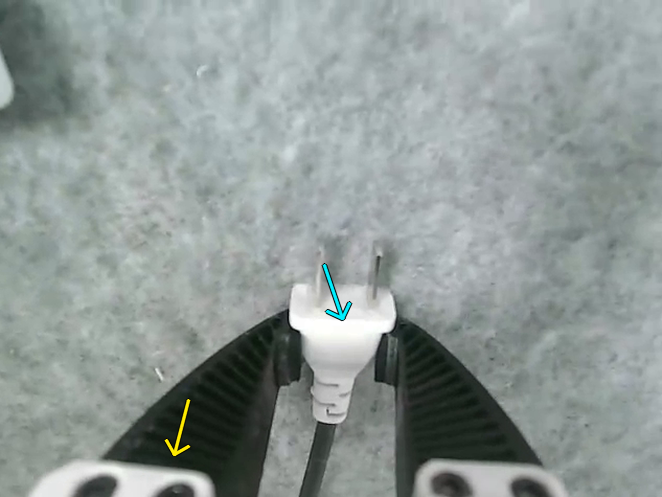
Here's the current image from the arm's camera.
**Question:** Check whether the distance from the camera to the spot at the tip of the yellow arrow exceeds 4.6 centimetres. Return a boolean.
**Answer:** True

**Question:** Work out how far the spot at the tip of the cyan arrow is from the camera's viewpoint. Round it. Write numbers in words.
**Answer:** Eleven centimetres.

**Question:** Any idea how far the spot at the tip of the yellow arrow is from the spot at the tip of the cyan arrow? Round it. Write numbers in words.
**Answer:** Four centimetres.

